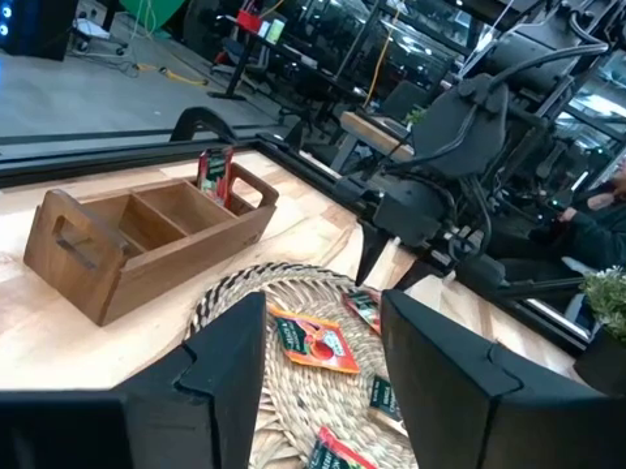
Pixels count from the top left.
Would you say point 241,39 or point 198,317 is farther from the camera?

Point 241,39.

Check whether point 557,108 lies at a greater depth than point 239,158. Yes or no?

No.

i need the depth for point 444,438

About 0.074 meters.

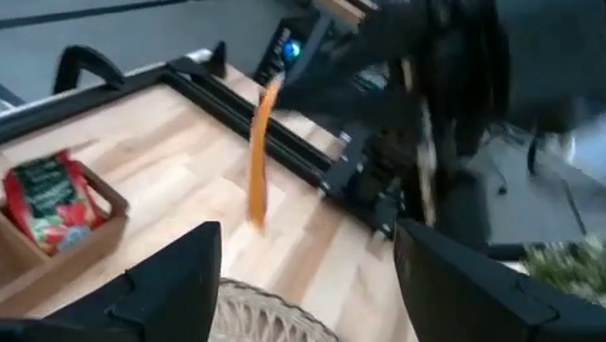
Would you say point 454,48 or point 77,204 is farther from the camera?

Point 77,204.

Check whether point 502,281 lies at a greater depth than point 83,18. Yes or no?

No.

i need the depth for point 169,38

About 2.596 meters.

